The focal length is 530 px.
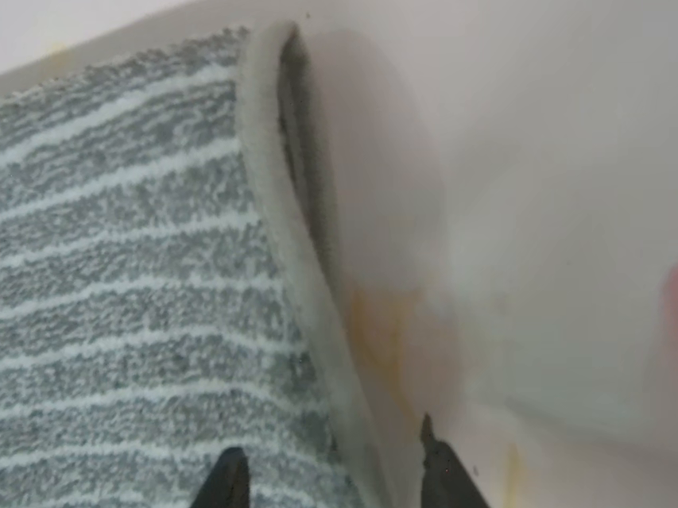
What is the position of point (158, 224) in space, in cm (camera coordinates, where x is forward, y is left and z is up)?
(12.7, 4.3, 0.7)

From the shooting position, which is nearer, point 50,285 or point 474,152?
point 474,152

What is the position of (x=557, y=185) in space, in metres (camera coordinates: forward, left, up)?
(0.099, -0.041, 0.012)

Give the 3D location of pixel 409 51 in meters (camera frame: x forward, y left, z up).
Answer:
(0.103, -0.014, 0.038)

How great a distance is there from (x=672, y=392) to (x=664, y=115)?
46mm

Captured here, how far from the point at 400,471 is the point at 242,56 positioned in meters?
0.092

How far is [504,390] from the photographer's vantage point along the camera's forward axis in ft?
0.370

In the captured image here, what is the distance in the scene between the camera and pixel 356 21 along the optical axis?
10.5cm

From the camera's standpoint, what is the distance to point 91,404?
0.147 metres

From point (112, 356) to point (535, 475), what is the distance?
0.102m

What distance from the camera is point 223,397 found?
0.437 ft

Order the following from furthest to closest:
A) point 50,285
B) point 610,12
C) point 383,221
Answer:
point 50,285
point 383,221
point 610,12

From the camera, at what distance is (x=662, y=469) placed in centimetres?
10.5

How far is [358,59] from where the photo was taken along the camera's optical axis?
0.107 metres

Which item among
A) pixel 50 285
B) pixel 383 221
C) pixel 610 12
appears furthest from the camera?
pixel 50 285

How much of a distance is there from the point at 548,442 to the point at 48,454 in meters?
0.134

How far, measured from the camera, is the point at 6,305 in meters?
0.151

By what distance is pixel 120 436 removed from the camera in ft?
0.481

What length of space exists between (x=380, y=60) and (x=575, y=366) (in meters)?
0.067

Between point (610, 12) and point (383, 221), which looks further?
point (383, 221)

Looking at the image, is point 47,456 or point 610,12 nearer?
point 610,12

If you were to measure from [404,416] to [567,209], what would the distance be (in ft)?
0.178

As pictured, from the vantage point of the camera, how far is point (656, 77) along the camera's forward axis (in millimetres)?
89
